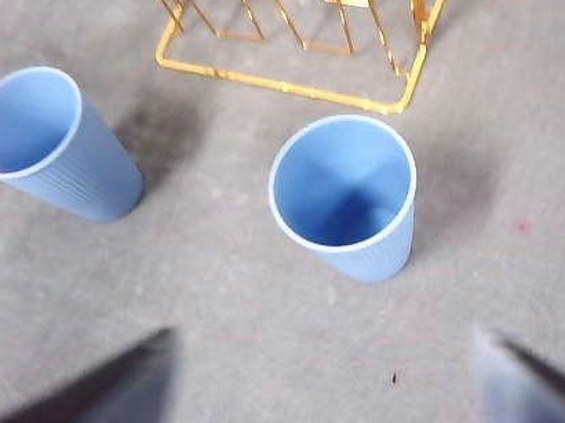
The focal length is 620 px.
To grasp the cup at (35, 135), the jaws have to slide left.
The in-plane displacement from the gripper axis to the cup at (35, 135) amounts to 218 millimetres left and 32 millimetres down.
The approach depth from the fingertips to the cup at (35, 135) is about 327 millimetres.
